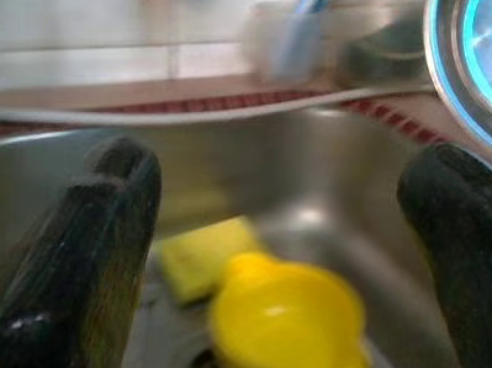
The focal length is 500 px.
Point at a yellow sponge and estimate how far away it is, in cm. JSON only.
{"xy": [194, 257], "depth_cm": 46.3}
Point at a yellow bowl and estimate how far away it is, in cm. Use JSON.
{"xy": [286, 321], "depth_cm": 38.2}
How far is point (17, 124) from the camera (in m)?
0.400
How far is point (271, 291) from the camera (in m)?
0.402
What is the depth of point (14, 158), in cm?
39.2
